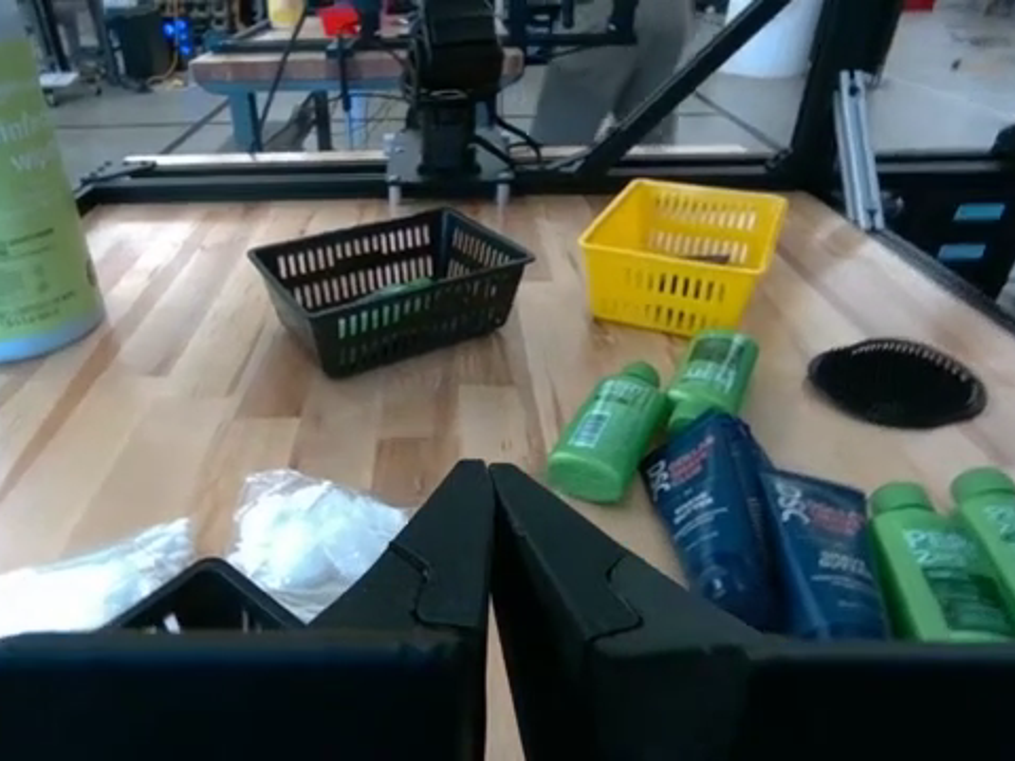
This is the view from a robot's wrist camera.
Which way across the photo must the green bottle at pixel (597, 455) be dragged so that it reaches the black basket at pixel (428, 254)? Answer right or left.
left

Would you say the green bottle is narrower than 5.4 cm?
Yes

quick one: does the black disc move right or left to get to the black basket at pixel (428, 254)?
left

does moving the green bottle to the black basket at pixel (428, 254) mean bringing it closer to the camera or farther from the camera?
farther

To put the green bottle at the black basket at pixel (428, 254), which way in the frame must it move? Answer with up or down.
up

To reach the black basket at pixel (428, 254), which vertical direction in the picture must the black disc travel?
up

